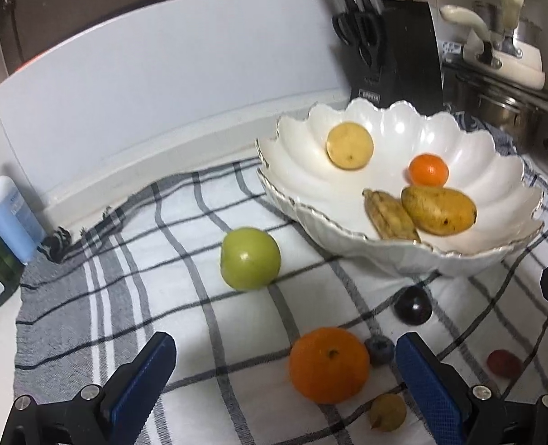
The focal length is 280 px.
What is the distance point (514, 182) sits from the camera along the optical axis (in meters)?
0.212

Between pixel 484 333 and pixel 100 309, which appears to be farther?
pixel 100 309

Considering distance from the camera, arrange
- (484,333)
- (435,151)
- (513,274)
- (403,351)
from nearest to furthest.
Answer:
(403,351) → (484,333) → (513,274) → (435,151)

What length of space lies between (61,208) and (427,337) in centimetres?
46.4

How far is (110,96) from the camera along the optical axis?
0.295 metres

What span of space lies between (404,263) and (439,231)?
0.083 meters

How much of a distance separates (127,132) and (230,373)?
1.096 feet

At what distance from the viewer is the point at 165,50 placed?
29.4cm

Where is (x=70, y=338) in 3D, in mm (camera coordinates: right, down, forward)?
(-196, 101, 195)

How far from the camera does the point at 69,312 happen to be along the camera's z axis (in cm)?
21.8

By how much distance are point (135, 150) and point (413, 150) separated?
0.377 m

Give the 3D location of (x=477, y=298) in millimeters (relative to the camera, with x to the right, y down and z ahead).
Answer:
(169, 58, 179)

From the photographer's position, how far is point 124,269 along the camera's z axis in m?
0.254

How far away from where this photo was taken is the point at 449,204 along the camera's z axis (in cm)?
20.6

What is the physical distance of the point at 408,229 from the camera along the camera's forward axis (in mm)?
201

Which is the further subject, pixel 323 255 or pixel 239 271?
pixel 323 255

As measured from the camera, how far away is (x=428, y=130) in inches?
12.53

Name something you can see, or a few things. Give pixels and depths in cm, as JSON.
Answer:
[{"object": "dark plum", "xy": [413, 304], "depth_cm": 16.8}, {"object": "small yellowish fruit", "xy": [387, 412], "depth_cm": 11.9}, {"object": "green apple", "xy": [250, 258], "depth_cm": 19.4}, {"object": "blueberry", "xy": [379, 351], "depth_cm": 15.3}]
